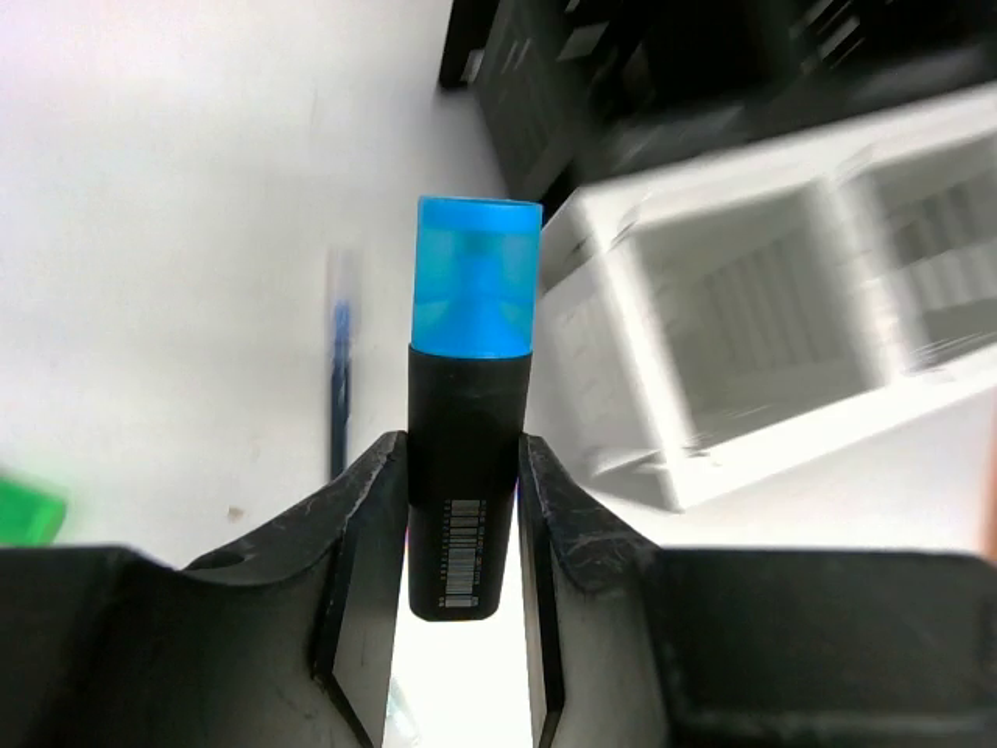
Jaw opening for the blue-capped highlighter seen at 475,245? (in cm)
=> 2.6 centimeters
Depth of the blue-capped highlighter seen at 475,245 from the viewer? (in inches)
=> 4.8 inches
